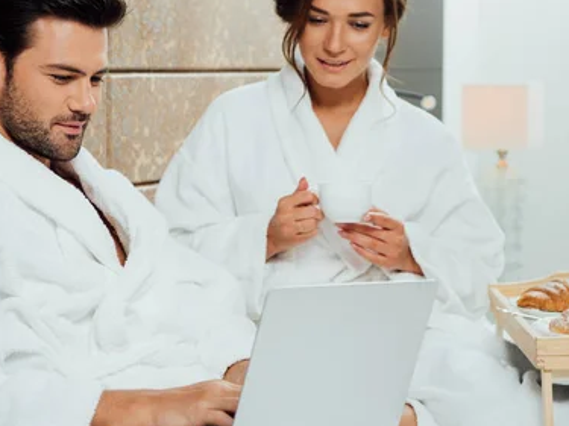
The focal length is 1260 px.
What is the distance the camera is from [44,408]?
189cm

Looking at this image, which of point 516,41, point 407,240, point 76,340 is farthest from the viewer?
point 516,41

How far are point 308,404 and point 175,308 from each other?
1.80 feet

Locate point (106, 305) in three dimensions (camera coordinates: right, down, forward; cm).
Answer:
(-31, 16, 218)

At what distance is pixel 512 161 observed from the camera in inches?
214

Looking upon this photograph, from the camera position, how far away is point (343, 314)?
1836 mm

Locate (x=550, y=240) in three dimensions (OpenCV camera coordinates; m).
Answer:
(1.12, 0.12, 5.36)

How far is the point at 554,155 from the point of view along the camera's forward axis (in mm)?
5316

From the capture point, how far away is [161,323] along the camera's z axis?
230cm

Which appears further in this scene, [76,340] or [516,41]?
[516,41]

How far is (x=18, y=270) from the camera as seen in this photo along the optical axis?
206 centimetres

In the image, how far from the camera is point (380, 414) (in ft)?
6.58

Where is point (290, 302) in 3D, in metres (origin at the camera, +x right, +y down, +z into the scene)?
(0.01, 0.12, 1.75)

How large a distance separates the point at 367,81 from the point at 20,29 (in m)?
1.04

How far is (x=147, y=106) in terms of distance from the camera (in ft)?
9.80

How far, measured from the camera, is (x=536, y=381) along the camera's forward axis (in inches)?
97.8

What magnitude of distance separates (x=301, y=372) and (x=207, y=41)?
5.10 feet

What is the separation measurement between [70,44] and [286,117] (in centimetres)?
82

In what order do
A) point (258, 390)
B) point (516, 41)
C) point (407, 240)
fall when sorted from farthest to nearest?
point (516, 41), point (407, 240), point (258, 390)

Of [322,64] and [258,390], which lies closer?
[258,390]

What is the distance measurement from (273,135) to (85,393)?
1.12 m

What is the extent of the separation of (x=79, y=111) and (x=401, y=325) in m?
0.70

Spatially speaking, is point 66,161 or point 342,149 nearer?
point 66,161
